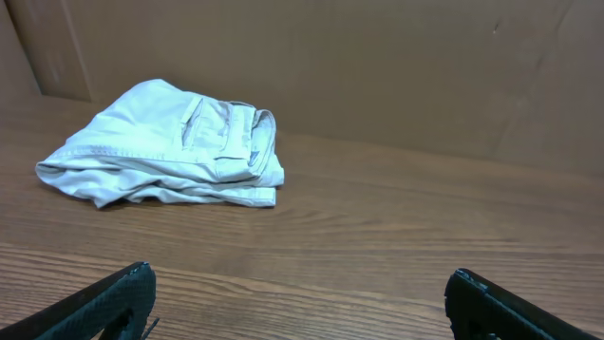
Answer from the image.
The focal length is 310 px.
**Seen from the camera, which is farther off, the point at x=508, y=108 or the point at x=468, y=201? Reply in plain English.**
It would be the point at x=508, y=108.

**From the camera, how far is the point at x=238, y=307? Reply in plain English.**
The depth is 26.8 cm.

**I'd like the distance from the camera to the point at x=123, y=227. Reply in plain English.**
About 33.1 cm.

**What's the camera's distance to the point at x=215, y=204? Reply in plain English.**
Its depth is about 38.5 cm.

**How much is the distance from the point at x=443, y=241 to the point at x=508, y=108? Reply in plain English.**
34.5 cm or so.

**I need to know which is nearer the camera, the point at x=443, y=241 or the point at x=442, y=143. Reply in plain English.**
Looks like the point at x=443, y=241.

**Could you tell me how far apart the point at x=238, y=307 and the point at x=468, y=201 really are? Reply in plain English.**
Estimated: 38.3 cm.

